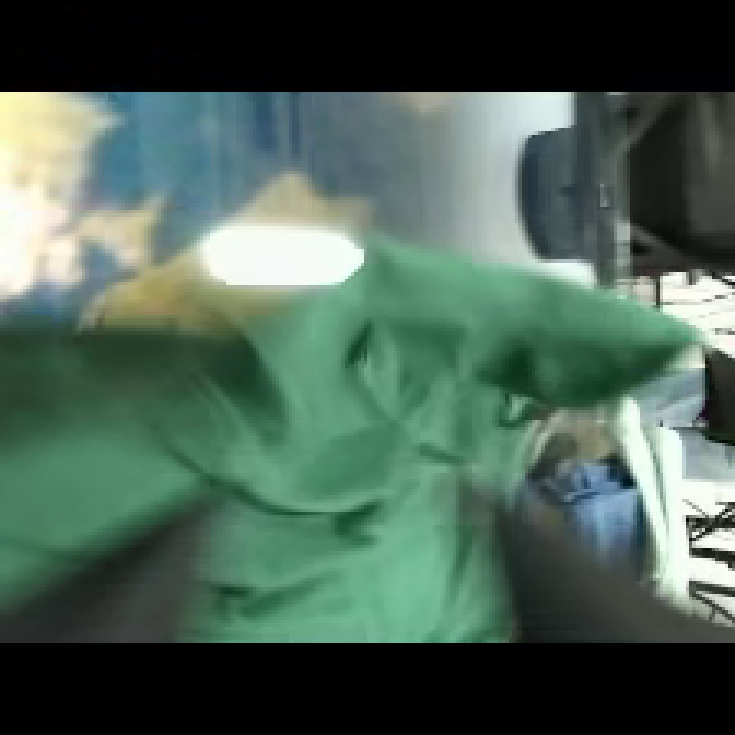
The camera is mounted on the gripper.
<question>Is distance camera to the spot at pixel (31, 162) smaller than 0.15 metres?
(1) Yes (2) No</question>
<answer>2</answer>
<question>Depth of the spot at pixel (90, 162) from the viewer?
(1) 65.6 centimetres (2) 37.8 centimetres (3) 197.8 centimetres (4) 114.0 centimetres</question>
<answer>2</answer>
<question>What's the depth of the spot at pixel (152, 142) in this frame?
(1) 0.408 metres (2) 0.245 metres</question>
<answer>1</answer>
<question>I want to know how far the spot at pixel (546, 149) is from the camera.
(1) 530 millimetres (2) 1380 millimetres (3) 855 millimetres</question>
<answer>3</answer>
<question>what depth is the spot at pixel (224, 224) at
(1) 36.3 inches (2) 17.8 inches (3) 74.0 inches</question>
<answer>2</answer>
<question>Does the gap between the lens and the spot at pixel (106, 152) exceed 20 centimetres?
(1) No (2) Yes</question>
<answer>2</answer>
